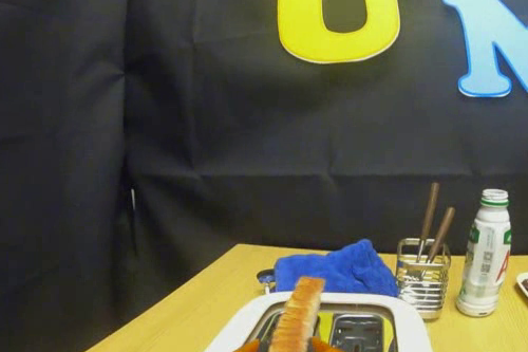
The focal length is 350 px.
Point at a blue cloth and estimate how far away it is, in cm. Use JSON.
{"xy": [351, 267], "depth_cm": 49.7}
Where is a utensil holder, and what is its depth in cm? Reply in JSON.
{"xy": [421, 275], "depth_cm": 46.1}
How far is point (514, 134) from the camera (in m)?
0.580
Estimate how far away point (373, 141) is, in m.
0.680
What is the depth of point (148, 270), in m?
0.940
